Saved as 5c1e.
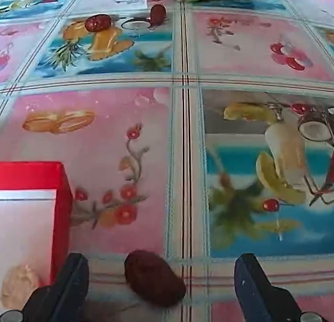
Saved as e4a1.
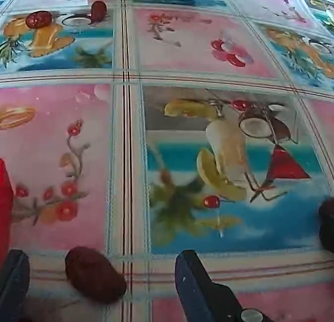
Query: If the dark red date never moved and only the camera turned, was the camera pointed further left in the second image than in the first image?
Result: no
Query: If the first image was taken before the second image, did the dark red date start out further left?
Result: no
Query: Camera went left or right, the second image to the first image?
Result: left
